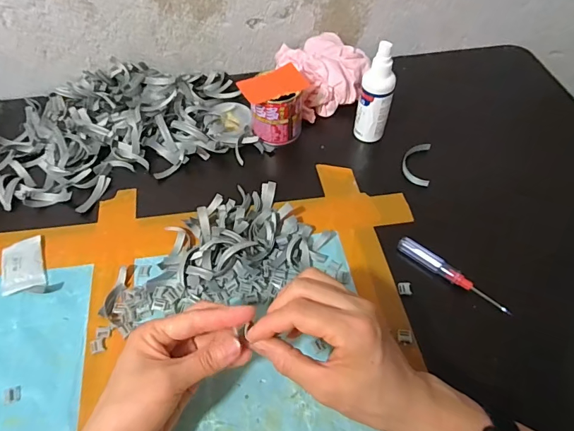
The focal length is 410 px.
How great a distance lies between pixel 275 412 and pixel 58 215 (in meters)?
0.330

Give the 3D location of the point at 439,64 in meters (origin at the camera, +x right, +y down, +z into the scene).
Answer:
(0.242, -0.240, 0.652)

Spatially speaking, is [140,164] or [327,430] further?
[140,164]

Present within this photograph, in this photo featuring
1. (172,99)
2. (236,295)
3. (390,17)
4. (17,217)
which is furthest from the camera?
(390,17)

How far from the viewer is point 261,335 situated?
28.6 cm

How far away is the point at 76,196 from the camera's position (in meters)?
0.485

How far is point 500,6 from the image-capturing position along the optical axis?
632mm

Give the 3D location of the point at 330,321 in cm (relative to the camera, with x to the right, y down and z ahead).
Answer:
(2.8, 7.0, 26.8)

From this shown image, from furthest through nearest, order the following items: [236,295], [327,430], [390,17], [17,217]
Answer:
[390,17] → [17,217] → [236,295] → [327,430]

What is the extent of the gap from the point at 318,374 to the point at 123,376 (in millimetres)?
135

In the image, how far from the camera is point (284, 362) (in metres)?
0.283

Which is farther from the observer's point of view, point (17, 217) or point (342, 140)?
point (342, 140)

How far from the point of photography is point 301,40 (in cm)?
61.0

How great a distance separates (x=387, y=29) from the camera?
0.625 m

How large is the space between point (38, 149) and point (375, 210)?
43.4cm

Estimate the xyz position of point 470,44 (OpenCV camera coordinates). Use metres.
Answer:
(0.300, -0.279, 0.672)

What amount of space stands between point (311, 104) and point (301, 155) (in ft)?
0.231

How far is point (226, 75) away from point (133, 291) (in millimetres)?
372

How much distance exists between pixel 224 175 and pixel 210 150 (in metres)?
0.039

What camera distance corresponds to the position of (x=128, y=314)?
15.46 inches

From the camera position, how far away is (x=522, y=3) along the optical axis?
633mm

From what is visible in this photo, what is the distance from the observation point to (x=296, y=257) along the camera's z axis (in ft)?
1.401

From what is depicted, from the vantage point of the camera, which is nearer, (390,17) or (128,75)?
(128,75)
